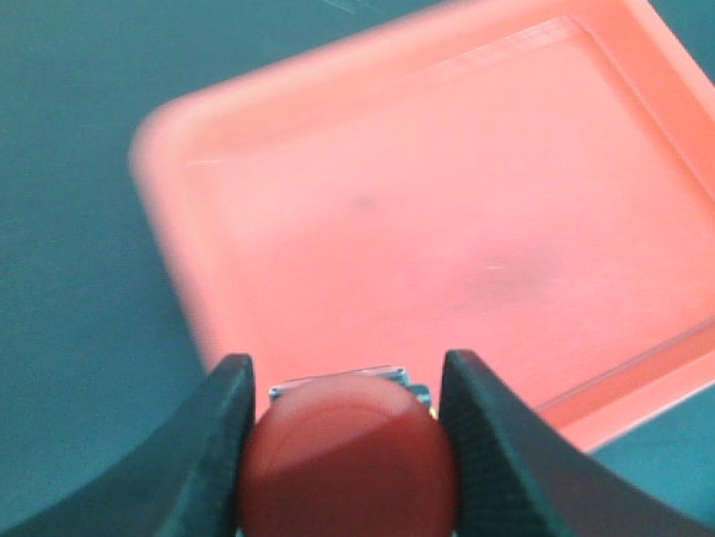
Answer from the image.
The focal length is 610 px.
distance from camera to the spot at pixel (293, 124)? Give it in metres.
Roughly 0.376 metres
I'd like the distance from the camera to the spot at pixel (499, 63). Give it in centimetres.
Roughly 39.9 centimetres
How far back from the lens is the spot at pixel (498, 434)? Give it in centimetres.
Roughly 8.5 centimetres
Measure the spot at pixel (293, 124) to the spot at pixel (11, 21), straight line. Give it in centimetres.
Roughly 20.4 centimetres
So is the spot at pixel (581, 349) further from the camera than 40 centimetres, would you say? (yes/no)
No
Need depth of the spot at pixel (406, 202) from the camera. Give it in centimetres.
Roughly 36.4 centimetres
